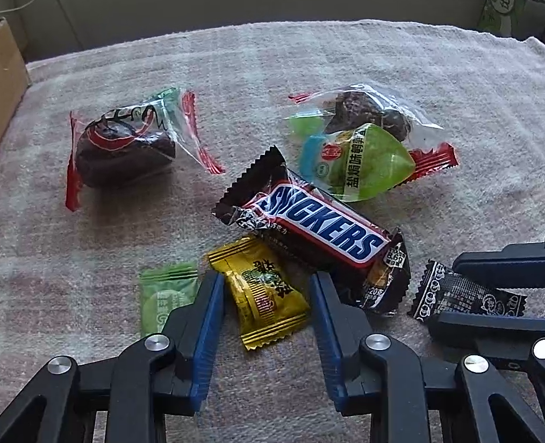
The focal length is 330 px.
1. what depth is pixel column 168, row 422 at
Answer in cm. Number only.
9.7
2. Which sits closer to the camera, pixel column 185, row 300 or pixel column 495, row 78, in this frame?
pixel column 185, row 300
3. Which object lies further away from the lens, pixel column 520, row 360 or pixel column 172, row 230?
pixel column 172, row 230
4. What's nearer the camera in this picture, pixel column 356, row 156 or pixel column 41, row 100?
pixel column 356, row 156
